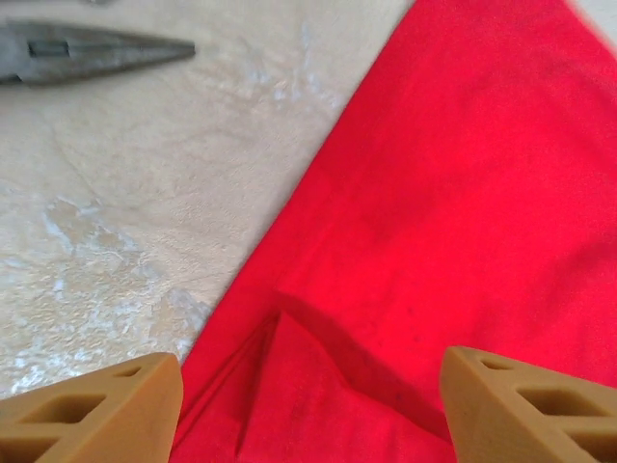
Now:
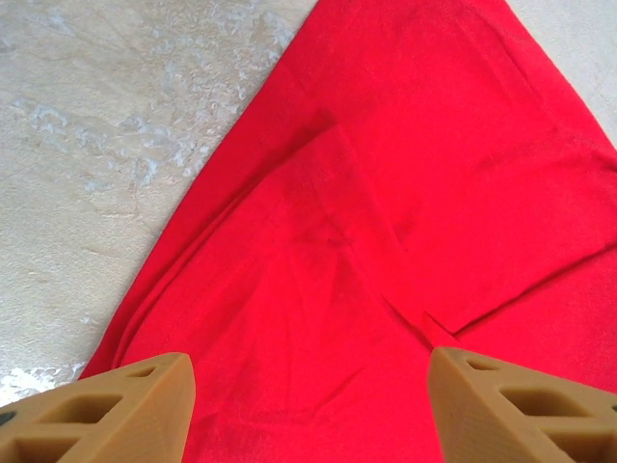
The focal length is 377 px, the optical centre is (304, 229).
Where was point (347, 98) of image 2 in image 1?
[292, 372]
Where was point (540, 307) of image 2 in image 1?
out of view
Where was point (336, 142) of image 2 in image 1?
[275, 444]
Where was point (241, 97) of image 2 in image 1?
hidden
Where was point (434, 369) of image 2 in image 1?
on the gripper
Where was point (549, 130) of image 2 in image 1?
[609, 325]
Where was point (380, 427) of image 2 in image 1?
out of view
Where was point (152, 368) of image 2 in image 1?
on the gripper
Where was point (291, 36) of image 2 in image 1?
[207, 310]
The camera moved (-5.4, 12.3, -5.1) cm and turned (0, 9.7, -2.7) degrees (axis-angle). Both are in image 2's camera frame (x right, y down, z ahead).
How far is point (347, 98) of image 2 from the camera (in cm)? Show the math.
Same point in image 1: (292, 372)
Lens distortion: small
Without the rotation = (292, 372) rotated by (0, -9.7, 2.7) degrees = (220, 373)
Parallax in y = 373 − 98 = 275 px
Pixels from centre = 373 − 229 = 144 px
Depth = (focal length × move down − pixels from centre × move ahead) ÷ parallax = (377 × 12.3 − 144 × (-5.1)) ÷ 275 = (4637.1 − (-734.4)) ÷ 275 = 5371.5 ÷ 275 = 19.5 cm
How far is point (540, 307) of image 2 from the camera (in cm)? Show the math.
Same point in image 1: out of view, so can't triangulate
Depth ≈ 25.2 cm
